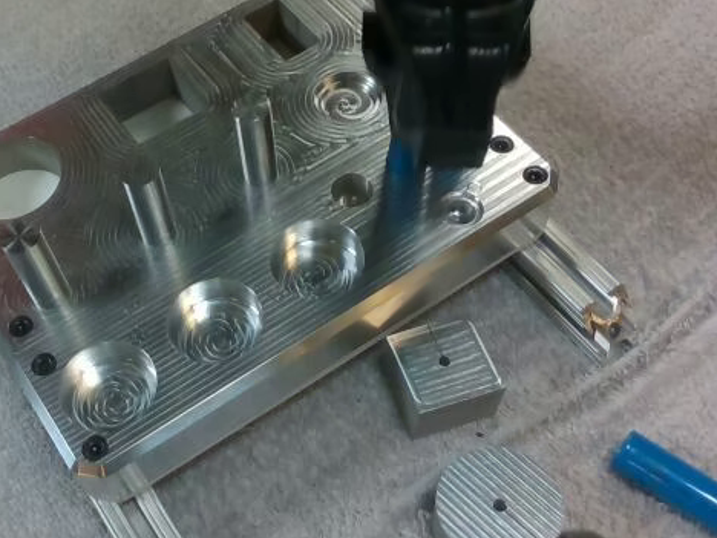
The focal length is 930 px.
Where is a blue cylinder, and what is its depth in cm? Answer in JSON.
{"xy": [639, 460], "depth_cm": 38.9}
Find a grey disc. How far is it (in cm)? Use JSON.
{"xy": [497, 524], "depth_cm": 36.7}
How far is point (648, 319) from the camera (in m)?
0.434
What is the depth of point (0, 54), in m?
0.563
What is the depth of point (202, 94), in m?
0.457
